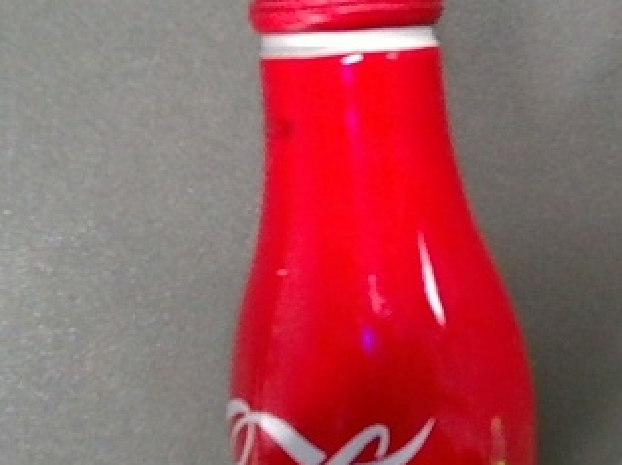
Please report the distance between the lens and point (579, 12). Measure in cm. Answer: Roughly 13.4 cm
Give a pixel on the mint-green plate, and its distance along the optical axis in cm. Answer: Can't see any mint-green plate
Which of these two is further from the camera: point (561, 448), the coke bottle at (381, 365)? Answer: Point (561, 448)
